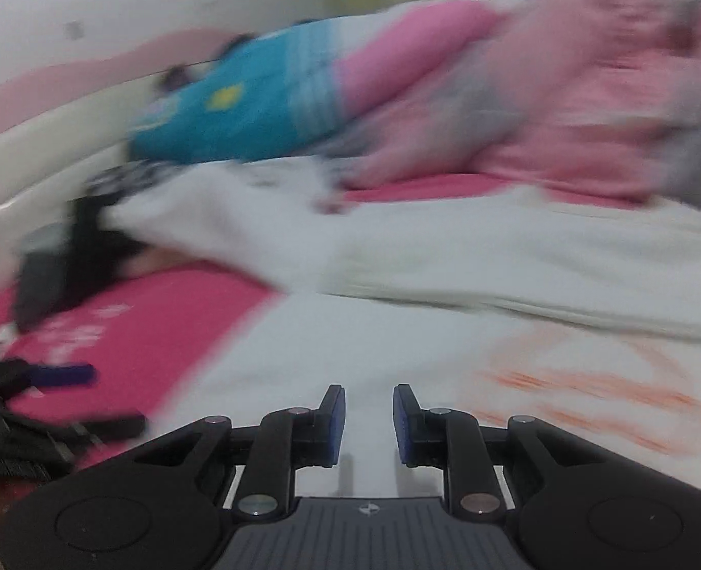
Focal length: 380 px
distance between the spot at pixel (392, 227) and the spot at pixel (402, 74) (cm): 34.4
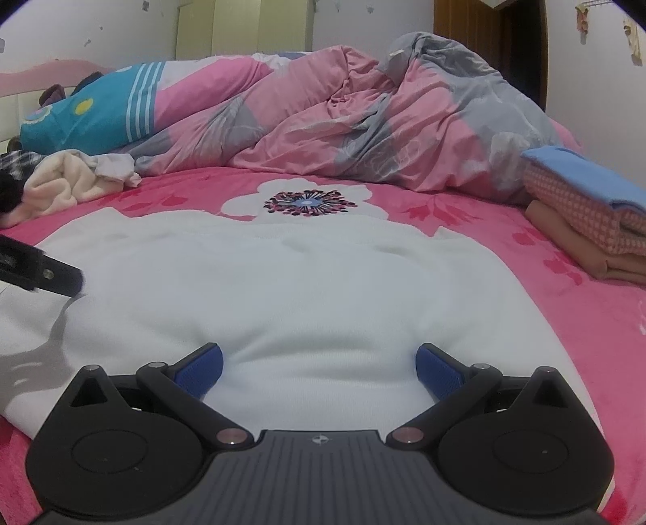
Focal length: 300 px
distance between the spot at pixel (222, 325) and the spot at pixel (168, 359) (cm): 3.8
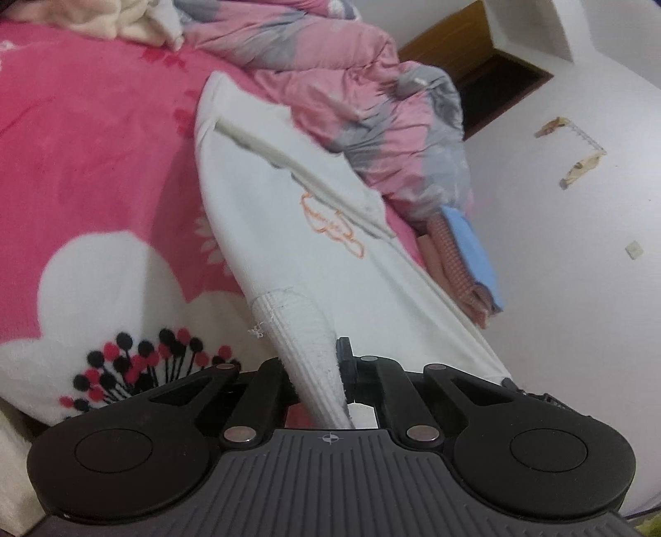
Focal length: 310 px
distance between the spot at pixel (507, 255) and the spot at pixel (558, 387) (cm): 80.2
